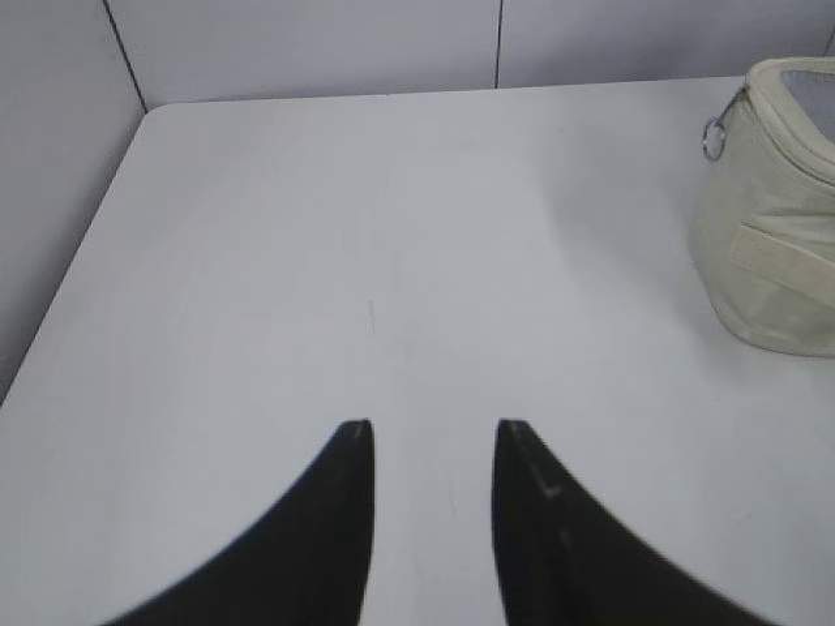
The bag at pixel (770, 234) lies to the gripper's right.
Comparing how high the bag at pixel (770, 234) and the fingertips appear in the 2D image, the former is higher.
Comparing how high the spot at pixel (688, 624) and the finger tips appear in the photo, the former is lower.
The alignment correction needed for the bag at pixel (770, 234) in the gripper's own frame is 21.5 cm to the right and 3.5 cm down.
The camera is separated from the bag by 40.4 cm.
